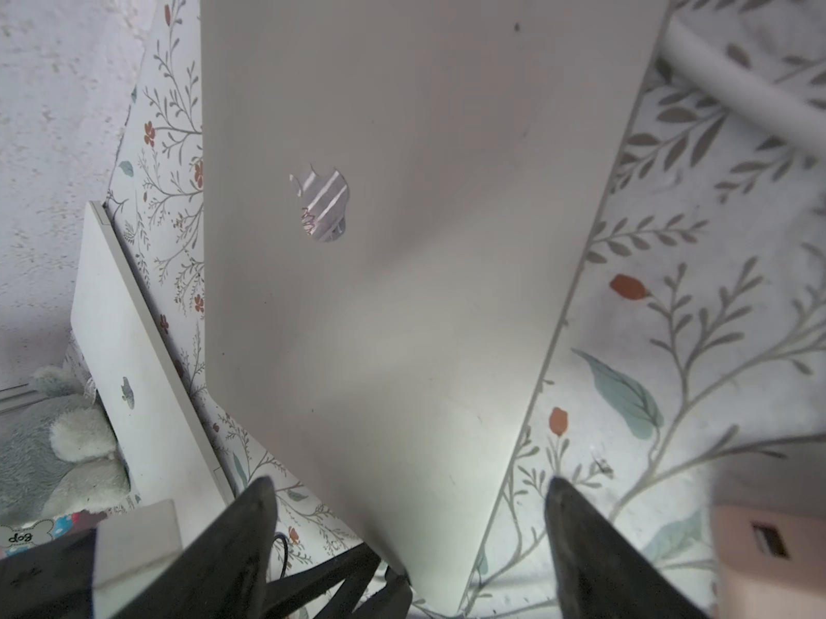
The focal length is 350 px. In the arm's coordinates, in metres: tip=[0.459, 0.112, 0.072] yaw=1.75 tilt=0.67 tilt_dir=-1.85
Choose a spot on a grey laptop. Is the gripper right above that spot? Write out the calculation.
Grey laptop: at (429, 321)
Going straight down, the gripper lands at: (477, 432)
Gap right in the image ~ -0.021 m
Gap up in the image ~ 0.036 m
Image right, in the arm's axes = (cos(yaw), sin(yaw)) = (cos(1.75), sin(1.75)) = (-0.178, 0.984)
Image up, in the arm's axes = (-sin(yaw), cos(yaw)) = (-0.984, -0.178)
Move = gap right * image right + gap up * image up = -0.021 * (-0.178, 0.984) + 0.036 * (-0.984, -0.178) = (-0.032, -0.027) m
Goal = tip + move = (0.459, 0.112) + (-0.032, -0.027) = (0.427, 0.085) m
Length of the move = sqrt((-0.032)**2 + (-0.027)**2) = 0.042 m
Lined up (within 0.02 m)? 0.042 >= 0.02, so no
